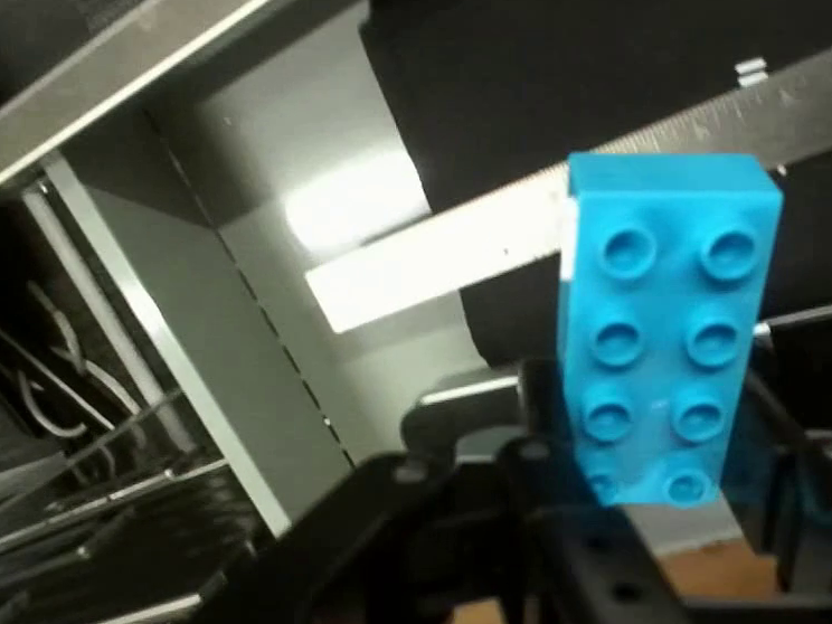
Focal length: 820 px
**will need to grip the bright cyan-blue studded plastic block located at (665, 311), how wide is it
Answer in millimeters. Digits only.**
35

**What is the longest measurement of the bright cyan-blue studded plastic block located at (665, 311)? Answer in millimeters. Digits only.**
66

